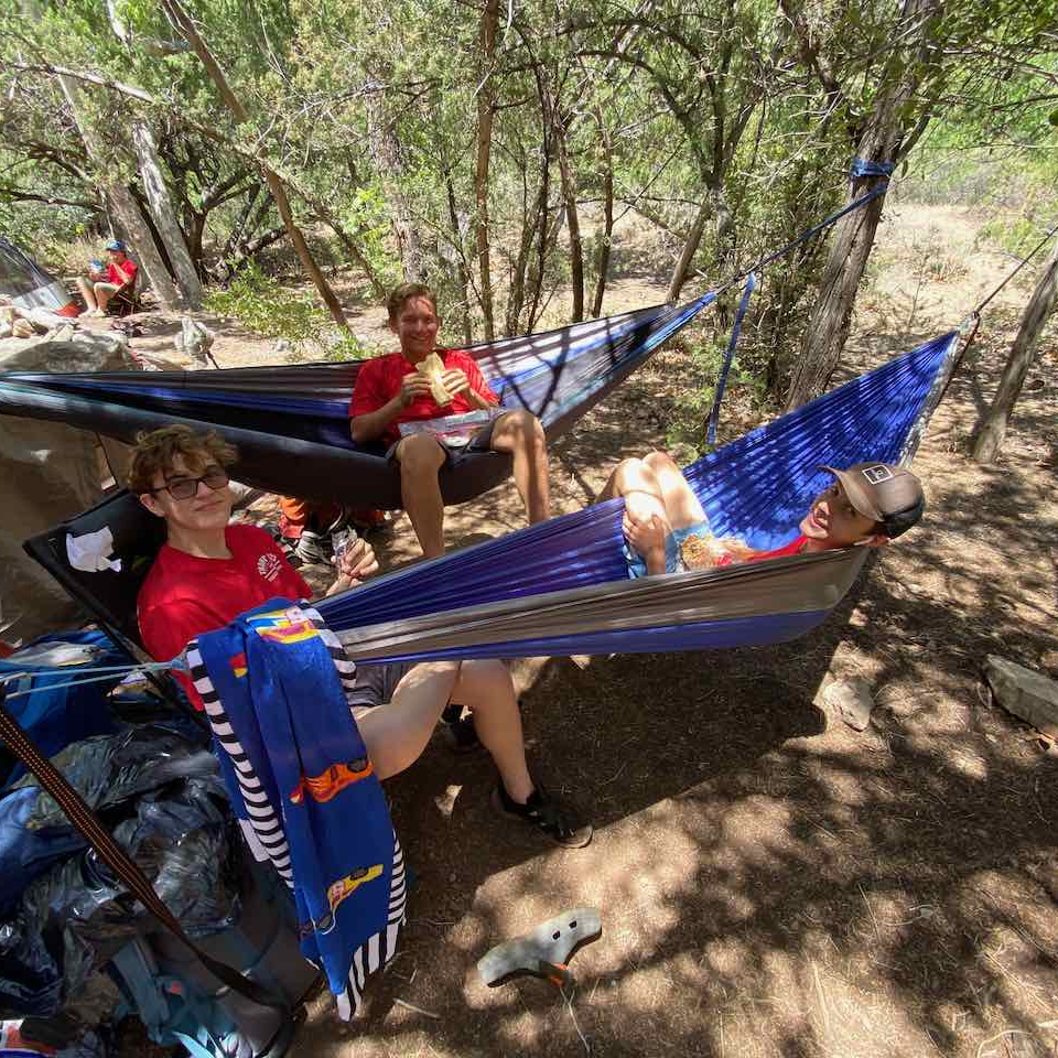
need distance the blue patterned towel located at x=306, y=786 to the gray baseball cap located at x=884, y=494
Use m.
About 1.317 m, straight-line.
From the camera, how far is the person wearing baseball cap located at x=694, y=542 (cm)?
That's 197.1 cm.
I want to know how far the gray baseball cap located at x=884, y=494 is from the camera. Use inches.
The gray baseball cap located at x=884, y=494 sits about 63.2 in away.
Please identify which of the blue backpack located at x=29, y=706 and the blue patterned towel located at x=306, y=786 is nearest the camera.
Pretty sure it's the blue patterned towel.
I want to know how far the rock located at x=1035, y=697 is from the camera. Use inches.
Close to 71.8 in.
